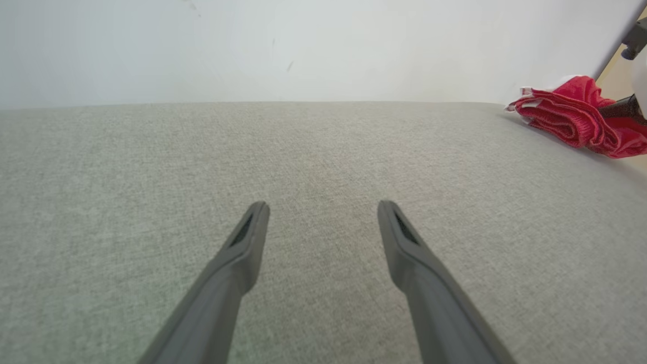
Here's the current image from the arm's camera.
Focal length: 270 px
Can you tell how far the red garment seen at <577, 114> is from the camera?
34.2 cm
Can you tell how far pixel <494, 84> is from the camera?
78.2 cm
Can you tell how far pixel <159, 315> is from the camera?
9.1 cm
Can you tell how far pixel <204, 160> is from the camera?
16.6 cm
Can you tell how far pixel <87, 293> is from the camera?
9.1 cm
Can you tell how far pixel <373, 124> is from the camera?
27.3 cm
